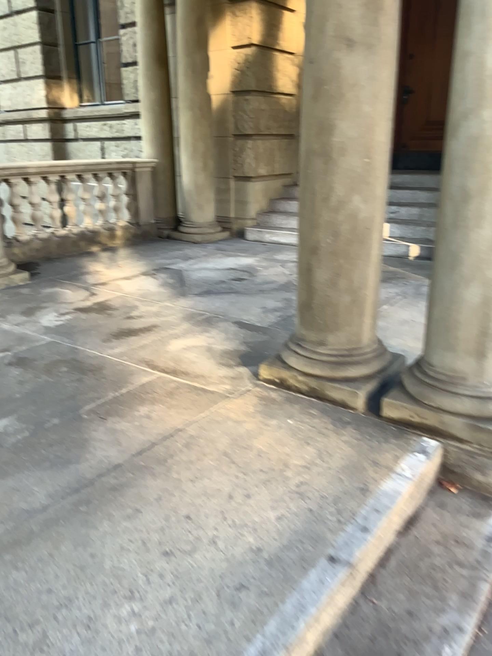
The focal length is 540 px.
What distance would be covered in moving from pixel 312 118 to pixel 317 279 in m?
0.72

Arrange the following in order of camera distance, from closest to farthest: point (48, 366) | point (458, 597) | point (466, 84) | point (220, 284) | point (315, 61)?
point (458, 597) < point (466, 84) < point (315, 61) < point (48, 366) < point (220, 284)

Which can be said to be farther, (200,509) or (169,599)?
(200,509)

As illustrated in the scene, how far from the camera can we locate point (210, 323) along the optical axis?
3750 millimetres

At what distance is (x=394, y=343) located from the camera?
339cm

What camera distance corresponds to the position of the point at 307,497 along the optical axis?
1929 mm

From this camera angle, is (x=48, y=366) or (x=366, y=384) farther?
(x=48, y=366)

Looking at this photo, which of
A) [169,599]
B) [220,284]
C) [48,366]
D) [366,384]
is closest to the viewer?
[169,599]

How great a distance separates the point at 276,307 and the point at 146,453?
2.08 meters

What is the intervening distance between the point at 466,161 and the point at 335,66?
2.23 feet

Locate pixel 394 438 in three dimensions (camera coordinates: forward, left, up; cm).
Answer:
(233, -64, -51)

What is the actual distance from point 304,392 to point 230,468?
74cm

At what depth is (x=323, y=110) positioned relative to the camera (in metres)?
2.32

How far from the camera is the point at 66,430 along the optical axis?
2.37 m

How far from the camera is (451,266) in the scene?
2188 mm

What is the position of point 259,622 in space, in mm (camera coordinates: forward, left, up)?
(1422, -36, -792)

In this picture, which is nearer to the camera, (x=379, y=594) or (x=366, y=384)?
(x=379, y=594)

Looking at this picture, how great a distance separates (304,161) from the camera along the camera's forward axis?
2.49 metres

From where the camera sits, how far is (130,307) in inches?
162

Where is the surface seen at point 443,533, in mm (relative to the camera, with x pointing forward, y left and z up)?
(1983, -726, -777)

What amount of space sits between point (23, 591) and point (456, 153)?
2.11 metres

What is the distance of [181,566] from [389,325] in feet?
8.05

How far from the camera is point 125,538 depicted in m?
1.72
